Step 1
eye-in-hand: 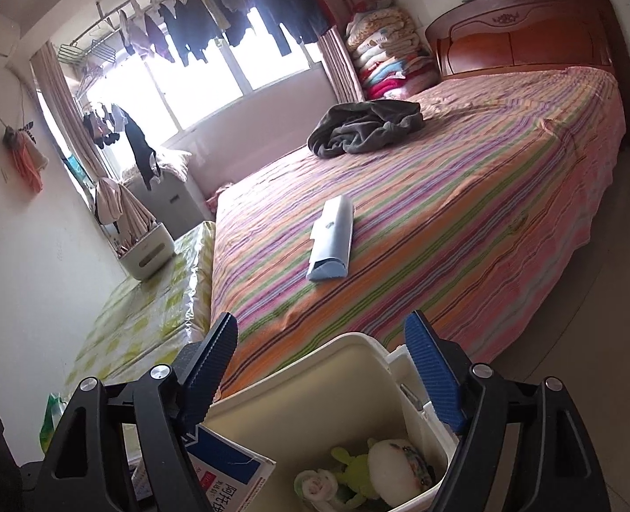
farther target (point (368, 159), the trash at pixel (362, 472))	point (368, 159)
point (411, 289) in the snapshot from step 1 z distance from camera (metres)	0.32
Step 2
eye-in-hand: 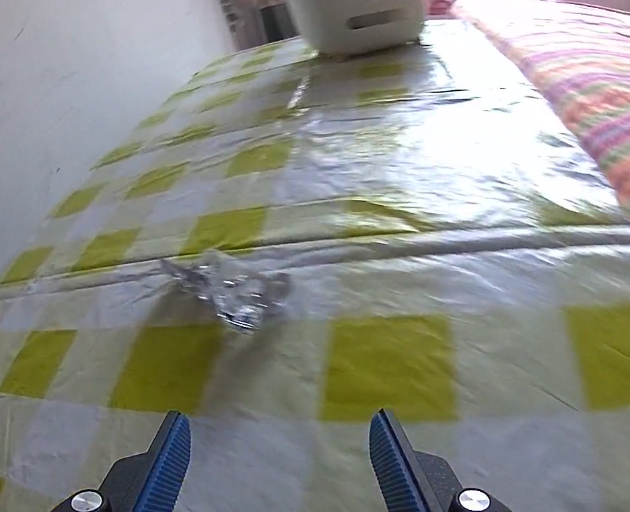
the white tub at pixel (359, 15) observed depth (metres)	0.53
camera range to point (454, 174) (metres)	0.28
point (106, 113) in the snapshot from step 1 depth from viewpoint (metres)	1.30
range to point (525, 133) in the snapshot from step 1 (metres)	0.42
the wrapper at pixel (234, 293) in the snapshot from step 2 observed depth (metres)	0.23
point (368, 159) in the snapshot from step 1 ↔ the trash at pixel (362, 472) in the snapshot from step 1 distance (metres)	0.67
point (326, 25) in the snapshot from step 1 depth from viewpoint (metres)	1.74
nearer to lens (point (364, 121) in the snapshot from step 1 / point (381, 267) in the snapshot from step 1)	point (381, 267) in the snapshot from step 1
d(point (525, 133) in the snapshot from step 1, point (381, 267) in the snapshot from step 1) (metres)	0.48
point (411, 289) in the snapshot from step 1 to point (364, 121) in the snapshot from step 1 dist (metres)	0.70
